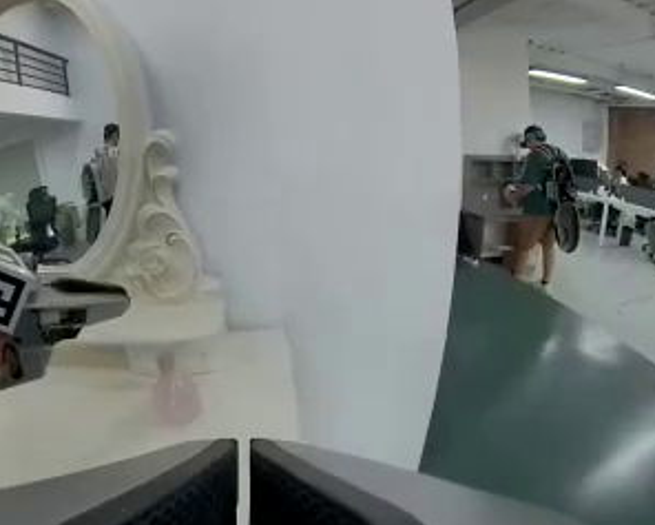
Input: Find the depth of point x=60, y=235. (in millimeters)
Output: 595 millimeters.
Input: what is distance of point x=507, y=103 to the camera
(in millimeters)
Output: 3952 millimeters.
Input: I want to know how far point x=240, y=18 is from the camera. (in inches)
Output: 21.7 inches.
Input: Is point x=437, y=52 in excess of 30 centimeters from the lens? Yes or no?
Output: Yes.
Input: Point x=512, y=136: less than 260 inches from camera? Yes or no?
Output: Yes.
